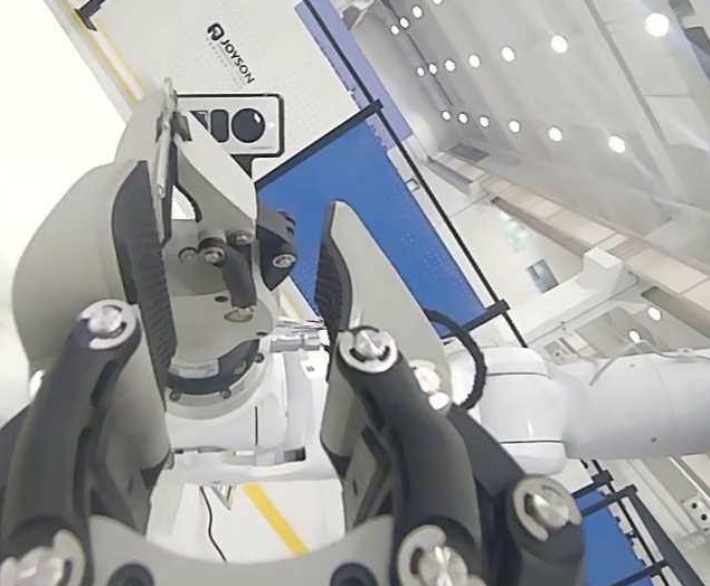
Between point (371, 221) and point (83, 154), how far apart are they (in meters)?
2.849

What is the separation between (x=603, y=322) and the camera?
276.73 inches

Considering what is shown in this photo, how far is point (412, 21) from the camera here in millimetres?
7306

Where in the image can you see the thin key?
[167,133]

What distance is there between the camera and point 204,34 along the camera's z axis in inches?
110.37

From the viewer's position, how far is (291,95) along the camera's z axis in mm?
2996

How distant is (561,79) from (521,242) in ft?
7.220

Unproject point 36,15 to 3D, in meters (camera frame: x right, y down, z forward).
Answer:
(-0.383, -0.336, 0.556)

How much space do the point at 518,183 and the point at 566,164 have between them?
0.670m

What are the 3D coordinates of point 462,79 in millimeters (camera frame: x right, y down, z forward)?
(1539, -3021, 7641)

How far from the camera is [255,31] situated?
283.2 cm

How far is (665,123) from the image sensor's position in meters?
7.236

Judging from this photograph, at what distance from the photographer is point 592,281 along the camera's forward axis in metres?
6.619

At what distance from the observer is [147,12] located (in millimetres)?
2729
